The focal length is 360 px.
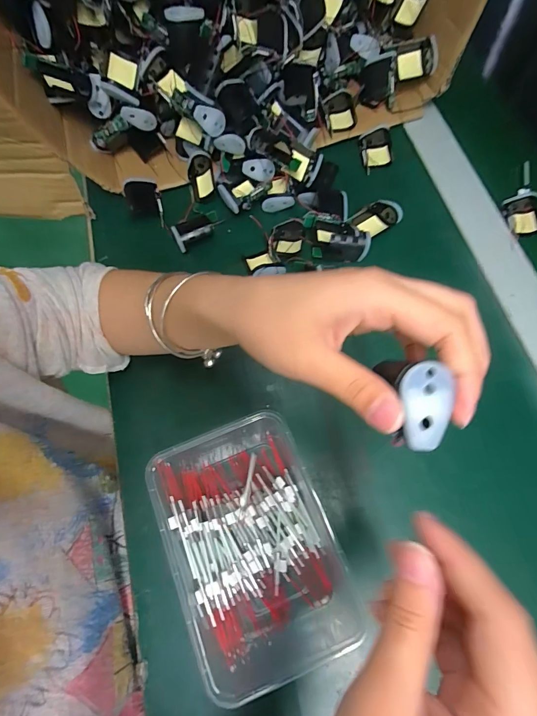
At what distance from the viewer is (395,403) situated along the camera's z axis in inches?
5.66

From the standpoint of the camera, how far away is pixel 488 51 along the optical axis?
767 mm

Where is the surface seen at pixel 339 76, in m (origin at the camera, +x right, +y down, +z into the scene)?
(0.086, -0.326, 0.446)

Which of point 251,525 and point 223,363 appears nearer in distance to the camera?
point 251,525

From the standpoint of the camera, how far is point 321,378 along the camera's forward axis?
15.6cm

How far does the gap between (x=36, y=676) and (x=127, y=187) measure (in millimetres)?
431

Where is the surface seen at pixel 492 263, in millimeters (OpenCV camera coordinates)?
(235, -94, 376)

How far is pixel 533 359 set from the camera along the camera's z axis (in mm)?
330

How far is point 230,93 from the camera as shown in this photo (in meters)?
0.385

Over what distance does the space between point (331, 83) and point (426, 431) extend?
46.7cm

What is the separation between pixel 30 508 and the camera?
0.728ft

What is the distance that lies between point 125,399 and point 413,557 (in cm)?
29.6

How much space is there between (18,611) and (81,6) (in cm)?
47.6

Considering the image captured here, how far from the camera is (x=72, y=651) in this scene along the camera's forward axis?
0.681 feet

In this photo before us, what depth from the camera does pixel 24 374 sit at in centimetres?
24.7

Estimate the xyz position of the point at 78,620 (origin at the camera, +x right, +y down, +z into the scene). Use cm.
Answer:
(-12.1, 17.0, 22.0)

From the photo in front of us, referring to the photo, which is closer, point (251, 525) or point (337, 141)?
point (251, 525)

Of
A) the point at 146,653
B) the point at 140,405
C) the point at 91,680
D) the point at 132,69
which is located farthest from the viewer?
the point at 132,69

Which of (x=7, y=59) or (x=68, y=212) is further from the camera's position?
(x=68, y=212)

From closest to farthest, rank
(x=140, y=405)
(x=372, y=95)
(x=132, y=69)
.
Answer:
(x=140, y=405)
(x=132, y=69)
(x=372, y=95)

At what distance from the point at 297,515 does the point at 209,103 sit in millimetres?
390

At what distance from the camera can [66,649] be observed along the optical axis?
0.205 m

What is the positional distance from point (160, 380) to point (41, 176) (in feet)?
0.807
